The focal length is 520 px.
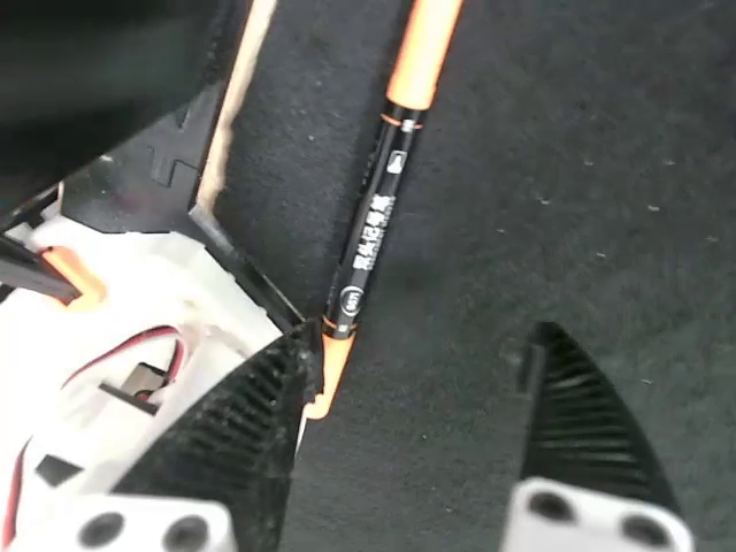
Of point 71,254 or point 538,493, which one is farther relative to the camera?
point 71,254

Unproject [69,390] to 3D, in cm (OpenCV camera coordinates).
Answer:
(-8.3, 3.5, 14.9)

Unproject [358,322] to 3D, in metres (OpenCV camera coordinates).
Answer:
(-0.001, 0.018, 0.178)

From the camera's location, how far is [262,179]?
0.156 meters

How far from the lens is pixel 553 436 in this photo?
0.090 meters

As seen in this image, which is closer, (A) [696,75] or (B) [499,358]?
(A) [696,75]

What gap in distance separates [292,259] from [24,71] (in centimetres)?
9.9

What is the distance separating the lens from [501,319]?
0.169 m

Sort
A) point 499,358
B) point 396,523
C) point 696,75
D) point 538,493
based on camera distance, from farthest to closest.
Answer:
point 396,523 → point 499,358 → point 696,75 → point 538,493

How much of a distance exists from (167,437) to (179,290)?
0.075m

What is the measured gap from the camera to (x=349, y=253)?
0.506 ft

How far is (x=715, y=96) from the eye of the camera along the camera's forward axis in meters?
0.128

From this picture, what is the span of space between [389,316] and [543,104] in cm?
8.1

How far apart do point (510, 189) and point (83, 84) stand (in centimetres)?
10.6

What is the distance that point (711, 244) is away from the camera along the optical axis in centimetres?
14.7

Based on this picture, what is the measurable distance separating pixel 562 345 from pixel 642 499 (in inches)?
1.67

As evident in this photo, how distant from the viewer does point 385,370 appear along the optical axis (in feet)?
0.616

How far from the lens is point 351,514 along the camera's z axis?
23.5 centimetres

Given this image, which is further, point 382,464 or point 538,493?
point 382,464

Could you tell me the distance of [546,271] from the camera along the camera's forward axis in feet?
0.519

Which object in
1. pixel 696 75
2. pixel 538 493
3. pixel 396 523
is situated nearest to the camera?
pixel 538 493

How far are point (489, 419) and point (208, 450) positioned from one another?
128 millimetres

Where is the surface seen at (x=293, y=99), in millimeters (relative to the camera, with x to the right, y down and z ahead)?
(-19, -46, 142)
